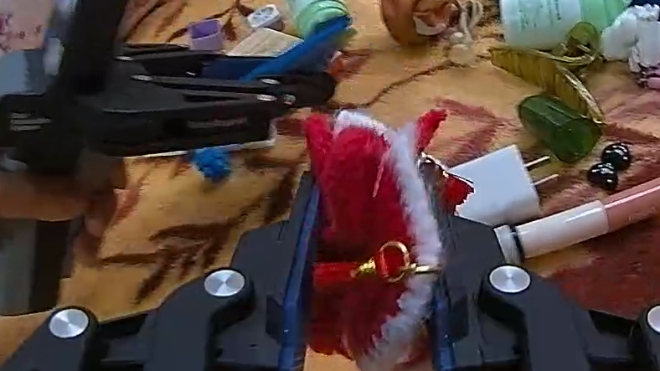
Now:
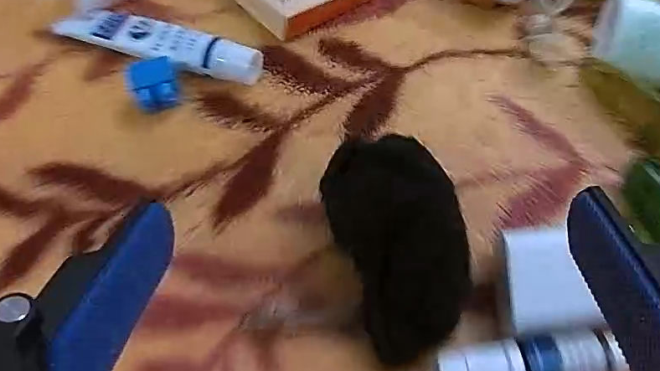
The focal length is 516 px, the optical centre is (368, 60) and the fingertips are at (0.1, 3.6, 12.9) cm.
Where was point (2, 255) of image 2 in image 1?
[136, 287]
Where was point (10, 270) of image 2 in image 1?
[144, 291]
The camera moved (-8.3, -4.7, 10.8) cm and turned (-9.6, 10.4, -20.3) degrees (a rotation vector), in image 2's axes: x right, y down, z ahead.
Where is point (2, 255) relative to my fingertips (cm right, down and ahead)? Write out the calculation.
Match in image 1: (136, 287)
Lens distortion: too large to triangulate
Depth by eye ≈ 15.5 cm
Right of the camera ≈ -14.5 cm
Down from the camera ≈ 7.7 cm
Offset = (right, down, depth) - fingertips = (-14.5, 7.7, 15.5) - (0.1, 3.6, 12.9) = (-14.6, 4.1, 2.6) cm
Is that point where the fingertips would close? no
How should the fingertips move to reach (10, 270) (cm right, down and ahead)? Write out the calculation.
Match in image 1: (144, 291)
Lens distortion: too large to triangulate
Depth by eye ≈ 15.1 cm
Right of the camera ≈ -13.8 cm
Down from the camera ≈ 8.1 cm
Offset = (right, down, depth) - fingertips = (-13.8, 8.1, 15.1) - (0.1, 3.6, 12.9) = (-13.9, 4.5, 2.2) cm
Is that point where the fingertips would close? no
